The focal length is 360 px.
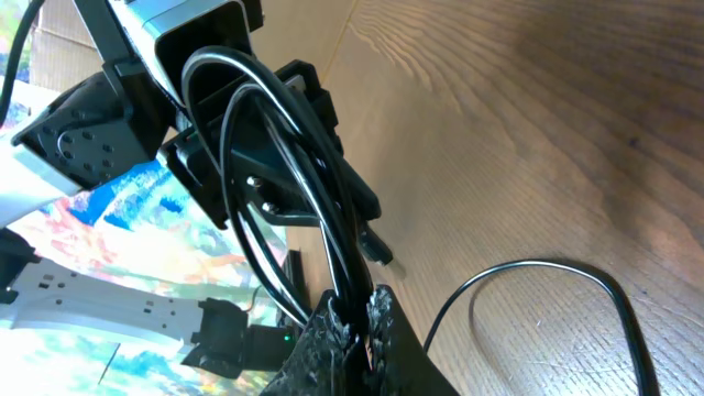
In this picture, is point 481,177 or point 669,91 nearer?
point 669,91

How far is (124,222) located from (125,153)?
0.91m

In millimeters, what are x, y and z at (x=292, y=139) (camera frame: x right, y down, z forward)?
(-15, -15, 96)

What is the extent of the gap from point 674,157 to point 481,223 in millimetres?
128

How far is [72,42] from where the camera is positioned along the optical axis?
0.76 m

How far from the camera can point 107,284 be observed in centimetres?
42.4

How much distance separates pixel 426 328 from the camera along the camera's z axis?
31.1cm

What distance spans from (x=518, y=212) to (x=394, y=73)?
0.32 meters

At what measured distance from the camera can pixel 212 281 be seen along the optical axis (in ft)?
3.85

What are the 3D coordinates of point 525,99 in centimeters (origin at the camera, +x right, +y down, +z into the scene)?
(13.6, -7.5, 27.4)

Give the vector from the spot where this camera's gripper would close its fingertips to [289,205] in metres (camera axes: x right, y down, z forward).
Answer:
(-0.033, -0.030, 0.105)

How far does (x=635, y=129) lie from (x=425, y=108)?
0.23m

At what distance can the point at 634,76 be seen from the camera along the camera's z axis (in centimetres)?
20.3

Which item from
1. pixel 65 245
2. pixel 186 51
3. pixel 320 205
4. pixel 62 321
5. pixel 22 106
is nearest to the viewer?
pixel 320 205

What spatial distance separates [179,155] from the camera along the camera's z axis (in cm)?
18.1

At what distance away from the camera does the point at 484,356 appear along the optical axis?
0.812 feet

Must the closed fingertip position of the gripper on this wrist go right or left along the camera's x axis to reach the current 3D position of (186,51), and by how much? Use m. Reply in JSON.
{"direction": "left", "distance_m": 0.066}

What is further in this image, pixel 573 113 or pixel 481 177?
pixel 481 177

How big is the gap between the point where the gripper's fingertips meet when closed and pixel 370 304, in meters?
0.01

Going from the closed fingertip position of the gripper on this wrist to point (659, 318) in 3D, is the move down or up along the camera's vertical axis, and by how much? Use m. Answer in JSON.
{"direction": "down", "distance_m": 0.022}

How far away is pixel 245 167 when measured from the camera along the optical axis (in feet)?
0.58

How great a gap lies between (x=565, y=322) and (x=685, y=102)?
0.13 metres

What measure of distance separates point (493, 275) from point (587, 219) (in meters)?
0.08

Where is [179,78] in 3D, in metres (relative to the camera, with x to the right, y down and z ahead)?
(-0.072, -0.050, 0.152)

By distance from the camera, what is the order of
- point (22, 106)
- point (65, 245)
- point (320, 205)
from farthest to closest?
point (65, 245), point (22, 106), point (320, 205)

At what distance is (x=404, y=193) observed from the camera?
40.2 centimetres

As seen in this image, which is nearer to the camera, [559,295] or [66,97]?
[559,295]
